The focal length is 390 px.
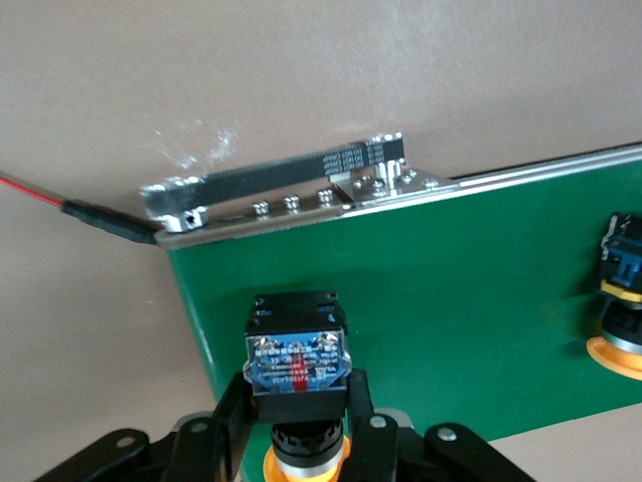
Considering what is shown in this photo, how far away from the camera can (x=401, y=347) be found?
0.196 meters

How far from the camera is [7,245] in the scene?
0.715 feet

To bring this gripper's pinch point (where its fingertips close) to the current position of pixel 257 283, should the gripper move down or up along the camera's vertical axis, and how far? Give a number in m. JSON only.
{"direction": "up", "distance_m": 0.045}

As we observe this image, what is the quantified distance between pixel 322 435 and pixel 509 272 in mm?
117

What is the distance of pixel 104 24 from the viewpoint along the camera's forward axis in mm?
192

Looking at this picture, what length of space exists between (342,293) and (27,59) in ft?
0.637

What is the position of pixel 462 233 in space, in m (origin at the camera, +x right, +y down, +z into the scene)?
(0.065, -0.006, 0.181)

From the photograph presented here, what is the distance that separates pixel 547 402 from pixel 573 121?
17.3 cm

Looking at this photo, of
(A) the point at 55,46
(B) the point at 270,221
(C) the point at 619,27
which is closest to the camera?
(B) the point at 270,221

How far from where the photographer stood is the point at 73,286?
0.757 feet

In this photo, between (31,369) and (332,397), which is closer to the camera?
(332,397)

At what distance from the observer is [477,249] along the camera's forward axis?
184mm

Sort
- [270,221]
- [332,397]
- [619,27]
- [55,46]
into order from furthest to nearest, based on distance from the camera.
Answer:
[619,27] → [55,46] → [270,221] → [332,397]

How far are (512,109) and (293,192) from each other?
15.3cm

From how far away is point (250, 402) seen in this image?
0.500 feet

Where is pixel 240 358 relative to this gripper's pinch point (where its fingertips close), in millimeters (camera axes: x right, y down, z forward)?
(-30, -7, 24)

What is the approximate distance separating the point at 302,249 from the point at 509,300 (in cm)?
10.9

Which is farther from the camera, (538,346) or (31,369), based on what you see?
(31,369)

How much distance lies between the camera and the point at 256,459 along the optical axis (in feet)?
0.688

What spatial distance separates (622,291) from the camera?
18.8 centimetres

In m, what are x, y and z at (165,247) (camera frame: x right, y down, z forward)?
(-0.068, 0.001, 0.166)

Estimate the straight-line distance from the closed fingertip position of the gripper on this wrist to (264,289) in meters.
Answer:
0.047

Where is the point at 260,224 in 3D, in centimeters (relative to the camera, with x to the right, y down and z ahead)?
(-2.8, -0.9, 16.8)

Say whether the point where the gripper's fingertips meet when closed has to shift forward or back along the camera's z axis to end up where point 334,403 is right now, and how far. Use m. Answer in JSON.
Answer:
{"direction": "back", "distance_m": 0.024}

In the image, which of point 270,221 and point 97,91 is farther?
point 97,91

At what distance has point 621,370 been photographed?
196 millimetres

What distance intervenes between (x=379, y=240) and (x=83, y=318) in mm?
190
